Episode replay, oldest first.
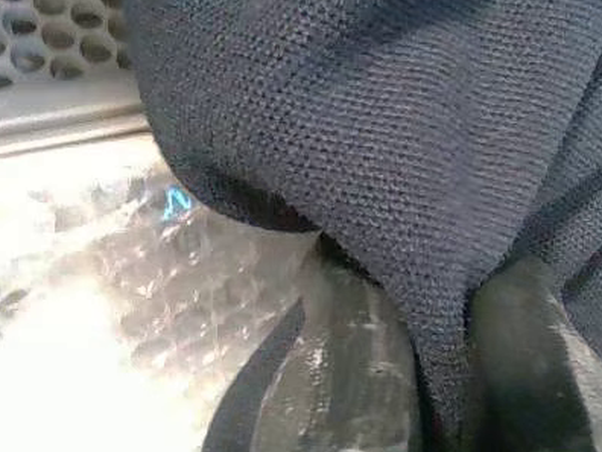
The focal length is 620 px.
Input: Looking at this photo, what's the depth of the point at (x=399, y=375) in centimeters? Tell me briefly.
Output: I'd estimate 6.2 cm.
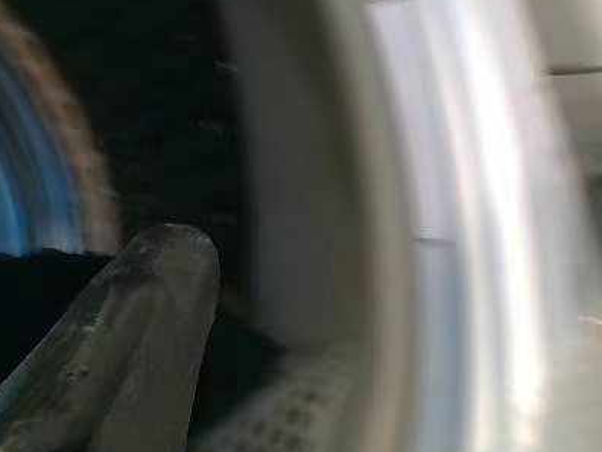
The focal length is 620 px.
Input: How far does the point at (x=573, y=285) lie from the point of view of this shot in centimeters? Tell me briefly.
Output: Roughly 25.3 cm from the viewpoint.
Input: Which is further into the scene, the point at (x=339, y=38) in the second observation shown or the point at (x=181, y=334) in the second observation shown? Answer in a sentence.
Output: The more distant is the point at (x=339, y=38) in the second observation shown.
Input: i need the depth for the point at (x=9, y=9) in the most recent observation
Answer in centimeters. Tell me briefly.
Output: Roughly 53.0 cm from the viewpoint.
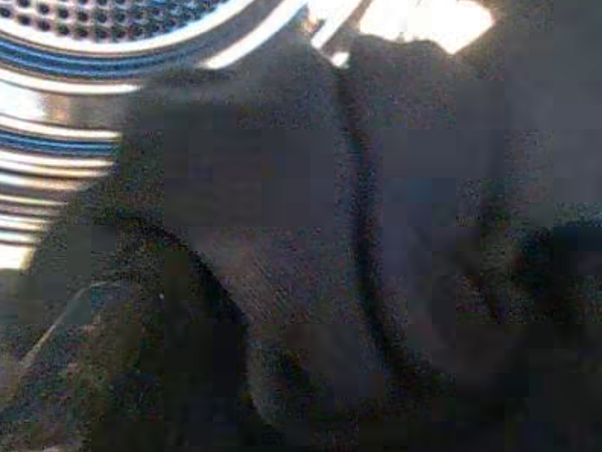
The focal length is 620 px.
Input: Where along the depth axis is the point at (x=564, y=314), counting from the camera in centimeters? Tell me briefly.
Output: It's roughly 9.2 cm from the lens.
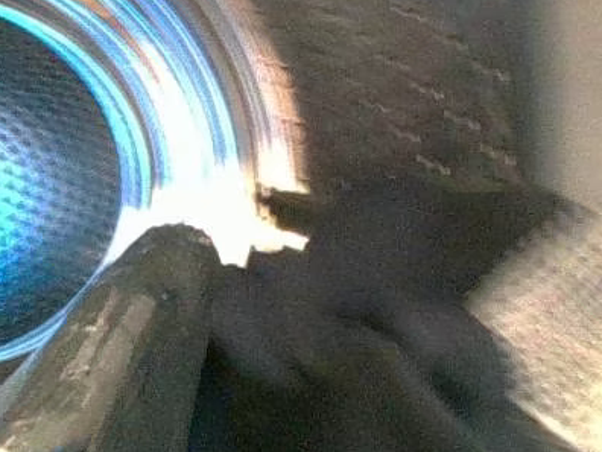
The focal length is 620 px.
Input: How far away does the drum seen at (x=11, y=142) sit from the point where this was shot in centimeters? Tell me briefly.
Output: Around 52.2 cm.
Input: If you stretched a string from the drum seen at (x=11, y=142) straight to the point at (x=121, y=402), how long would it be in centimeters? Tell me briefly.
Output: ~51.7 cm
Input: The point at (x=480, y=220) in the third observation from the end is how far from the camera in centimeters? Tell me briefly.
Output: Its depth is about 23.5 cm.
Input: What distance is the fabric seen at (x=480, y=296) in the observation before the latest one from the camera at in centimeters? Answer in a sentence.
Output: The camera is 9.2 cm from the fabric seen at (x=480, y=296) in the observation before the latest one.
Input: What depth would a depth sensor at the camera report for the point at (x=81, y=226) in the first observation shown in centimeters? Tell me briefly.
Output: 11.8 cm.
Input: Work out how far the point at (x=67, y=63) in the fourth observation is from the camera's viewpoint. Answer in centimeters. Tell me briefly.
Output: Somewhere near 53.3 cm.
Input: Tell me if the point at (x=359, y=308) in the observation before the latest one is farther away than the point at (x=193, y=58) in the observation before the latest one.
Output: no
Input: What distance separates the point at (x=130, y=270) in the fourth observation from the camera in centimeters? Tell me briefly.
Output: I'd say 7.2 cm.
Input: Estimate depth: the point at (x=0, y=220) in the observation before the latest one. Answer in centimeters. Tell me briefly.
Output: Roughly 46.1 cm.
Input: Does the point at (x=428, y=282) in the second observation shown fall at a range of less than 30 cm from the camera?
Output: yes
